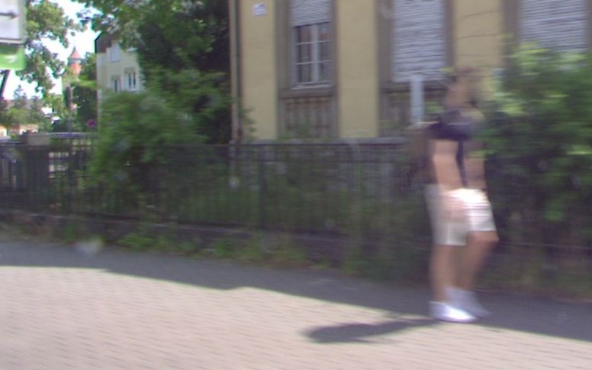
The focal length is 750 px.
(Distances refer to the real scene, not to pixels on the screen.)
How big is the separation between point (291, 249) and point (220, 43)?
52.9 feet

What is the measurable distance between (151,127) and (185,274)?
8.68ft

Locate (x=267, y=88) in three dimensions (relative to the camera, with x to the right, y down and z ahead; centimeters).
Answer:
(-49, -171, 1420)

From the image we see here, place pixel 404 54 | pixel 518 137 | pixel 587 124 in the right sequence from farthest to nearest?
pixel 404 54, pixel 518 137, pixel 587 124

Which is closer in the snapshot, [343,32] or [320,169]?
[320,169]

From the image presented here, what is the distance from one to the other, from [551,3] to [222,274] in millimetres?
5760

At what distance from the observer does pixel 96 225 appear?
35.0 ft

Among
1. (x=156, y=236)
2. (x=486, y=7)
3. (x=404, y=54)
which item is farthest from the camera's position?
(x=404, y=54)

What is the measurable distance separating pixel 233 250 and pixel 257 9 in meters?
6.61

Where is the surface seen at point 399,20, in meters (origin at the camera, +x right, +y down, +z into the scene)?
(1.65, -2.56, 11.98)

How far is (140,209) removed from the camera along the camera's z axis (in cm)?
1048

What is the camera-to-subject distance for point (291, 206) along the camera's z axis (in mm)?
8694

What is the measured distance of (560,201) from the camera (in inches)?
240

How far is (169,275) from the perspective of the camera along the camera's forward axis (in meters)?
8.03

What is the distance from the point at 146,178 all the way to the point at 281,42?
4390 millimetres

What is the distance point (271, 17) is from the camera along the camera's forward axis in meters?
14.0

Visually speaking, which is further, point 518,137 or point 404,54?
point 404,54

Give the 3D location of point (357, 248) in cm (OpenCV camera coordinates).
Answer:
(62, 60, 750)

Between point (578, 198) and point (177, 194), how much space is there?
539 centimetres

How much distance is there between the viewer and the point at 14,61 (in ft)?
39.5

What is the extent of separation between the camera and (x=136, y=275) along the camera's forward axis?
817 centimetres

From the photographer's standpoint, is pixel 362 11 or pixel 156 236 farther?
pixel 362 11

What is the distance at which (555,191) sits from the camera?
244 inches
